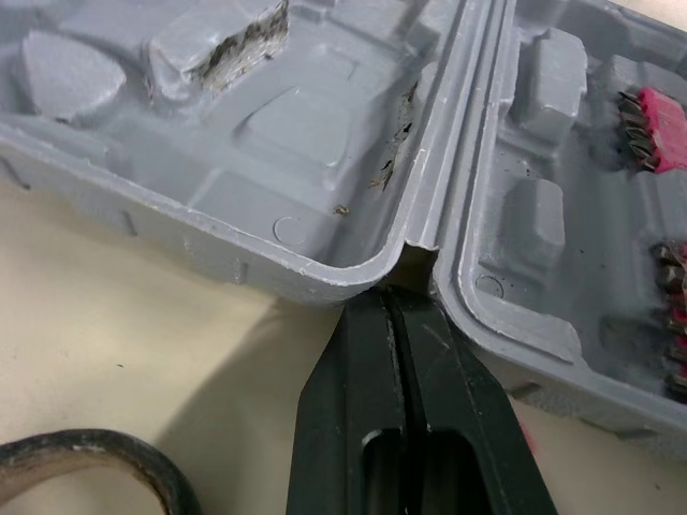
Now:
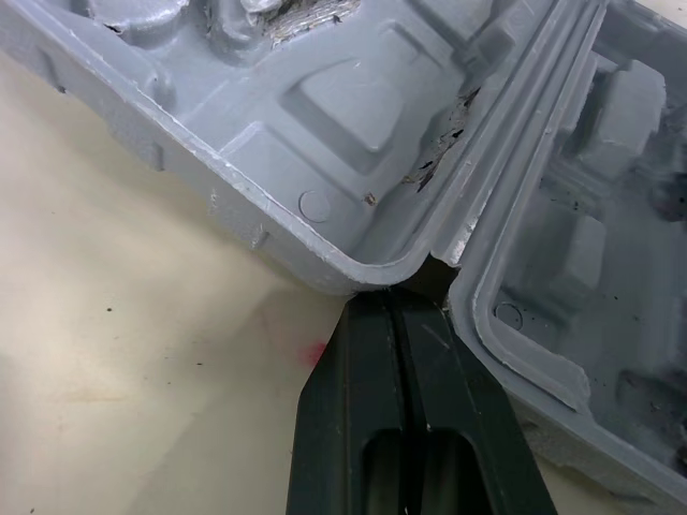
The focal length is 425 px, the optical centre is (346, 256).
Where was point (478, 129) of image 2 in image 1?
moved
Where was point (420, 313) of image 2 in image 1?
on the gripper
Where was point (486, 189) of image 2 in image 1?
moved
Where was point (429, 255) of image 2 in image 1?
moved
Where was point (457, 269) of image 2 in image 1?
moved
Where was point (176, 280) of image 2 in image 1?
hidden
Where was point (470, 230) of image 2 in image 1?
moved
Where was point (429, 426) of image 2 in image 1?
on the gripper
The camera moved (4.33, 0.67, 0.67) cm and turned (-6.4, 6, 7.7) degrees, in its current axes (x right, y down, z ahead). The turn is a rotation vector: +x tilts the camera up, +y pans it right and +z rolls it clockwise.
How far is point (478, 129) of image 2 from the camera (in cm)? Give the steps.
Match in image 1: it moved, so can't triangulate
Depth ≈ 10.6 cm
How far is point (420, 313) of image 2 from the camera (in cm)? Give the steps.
Match in image 1: it moves with the camera, so can't triangulate
Depth ≈ 7.5 cm
